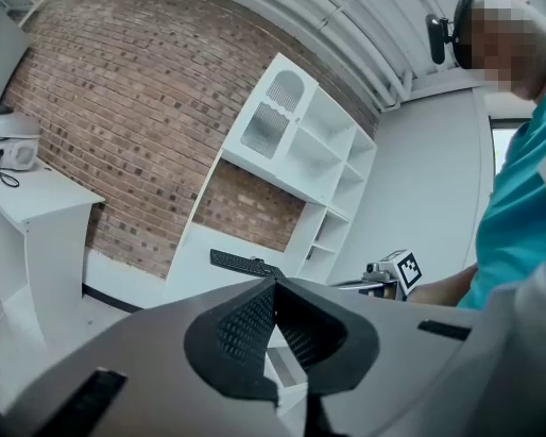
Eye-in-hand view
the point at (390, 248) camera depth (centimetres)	108
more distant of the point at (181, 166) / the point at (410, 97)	point at (410, 97)
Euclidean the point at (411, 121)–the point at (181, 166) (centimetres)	208
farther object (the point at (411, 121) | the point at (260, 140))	point at (411, 121)
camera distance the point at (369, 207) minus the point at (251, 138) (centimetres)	61
